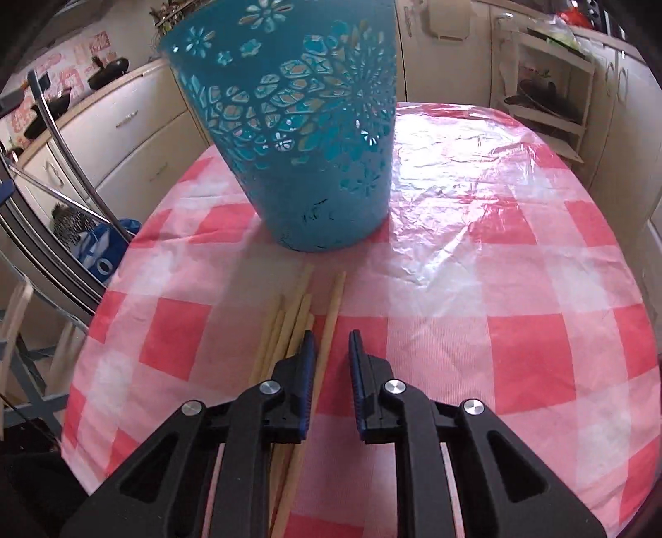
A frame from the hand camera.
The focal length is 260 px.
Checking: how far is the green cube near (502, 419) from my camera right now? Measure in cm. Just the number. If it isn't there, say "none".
none

Tell me whether point (310, 493) is closer to the camera than point (318, 263). Reply YES or NO.
YES

i need the depth for point (366, 121)
Measure in cm. Just the number.
10.5

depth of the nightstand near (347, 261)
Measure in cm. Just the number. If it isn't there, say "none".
none

